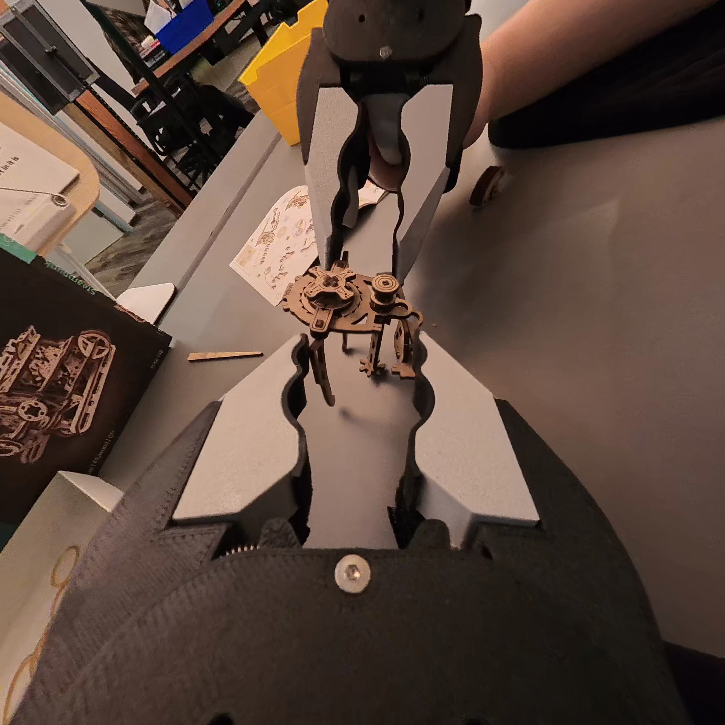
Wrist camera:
Q: distance from camera to the spot at 534,137?
A: Approx. 25.3 cm
Q: Find the distance between the spot at 372,124 and the camera.
A: Approx. 19.5 cm
Q: Which is closer to the camera if you compare the spot at 2,709 and the spot at 698,418?
A: The spot at 698,418
Q: Calculate the distance from the spot at 534,137 to the spot at 34,5.
A: Approx. 249.4 cm
Q: Depth order question: does the spot at 204,516 come after the spot at 389,441 going away from the camera?
A: Nope
Q: what depth is the spot at 34,5 at
A: Approx. 140.5 cm
Q: Estimate the distance that separates the spot at 2,709 and the spot at 204,516.
A: Approx. 32.7 cm
